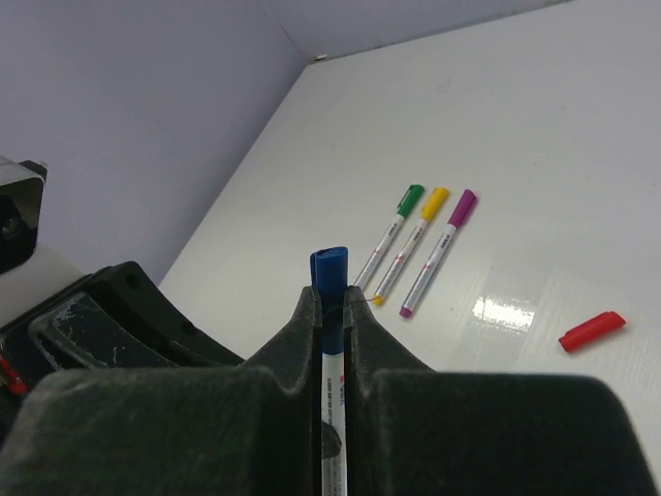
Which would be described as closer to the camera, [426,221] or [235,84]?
[426,221]

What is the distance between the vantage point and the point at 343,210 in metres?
0.51

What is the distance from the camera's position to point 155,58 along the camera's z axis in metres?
0.66

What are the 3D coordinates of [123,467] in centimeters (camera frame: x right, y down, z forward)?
(-1.6, 1.6, 3.0)

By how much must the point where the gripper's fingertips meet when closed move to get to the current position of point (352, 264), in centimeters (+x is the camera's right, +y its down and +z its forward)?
(1.8, -0.4, 30.0)

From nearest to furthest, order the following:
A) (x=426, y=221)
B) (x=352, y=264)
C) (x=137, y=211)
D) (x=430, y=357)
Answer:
(x=430, y=357) < (x=426, y=221) < (x=352, y=264) < (x=137, y=211)

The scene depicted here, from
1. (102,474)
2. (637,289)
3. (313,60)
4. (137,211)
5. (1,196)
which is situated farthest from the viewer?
(313,60)

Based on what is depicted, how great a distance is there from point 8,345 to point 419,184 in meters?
0.40

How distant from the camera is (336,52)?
79.2 cm

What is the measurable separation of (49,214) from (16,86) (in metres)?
0.18

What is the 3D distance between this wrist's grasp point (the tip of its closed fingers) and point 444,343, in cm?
21.8

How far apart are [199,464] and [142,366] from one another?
0.14 metres

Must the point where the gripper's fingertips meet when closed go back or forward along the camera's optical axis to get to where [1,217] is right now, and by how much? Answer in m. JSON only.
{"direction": "back", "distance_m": 0.019}

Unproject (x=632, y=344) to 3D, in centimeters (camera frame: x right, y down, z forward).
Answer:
(19.4, 6.0, 26.3)

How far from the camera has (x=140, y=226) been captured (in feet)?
2.27

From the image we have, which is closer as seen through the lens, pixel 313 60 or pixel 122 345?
pixel 122 345

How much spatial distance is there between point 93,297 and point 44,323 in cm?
2.6

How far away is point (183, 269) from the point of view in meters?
0.67

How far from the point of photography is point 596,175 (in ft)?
1.11

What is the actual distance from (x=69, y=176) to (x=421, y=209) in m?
0.53

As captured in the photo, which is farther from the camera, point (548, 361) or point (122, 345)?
point (548, 361)

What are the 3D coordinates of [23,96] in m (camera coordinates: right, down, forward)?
(-0.436, -0.218, 0.556)

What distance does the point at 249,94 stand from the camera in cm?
78.1

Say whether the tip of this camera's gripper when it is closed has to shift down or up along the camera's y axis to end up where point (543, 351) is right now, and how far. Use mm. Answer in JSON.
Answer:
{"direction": "down", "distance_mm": 55}

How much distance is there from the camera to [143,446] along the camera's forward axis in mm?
31

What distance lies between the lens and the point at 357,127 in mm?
590

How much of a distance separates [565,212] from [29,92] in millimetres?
688
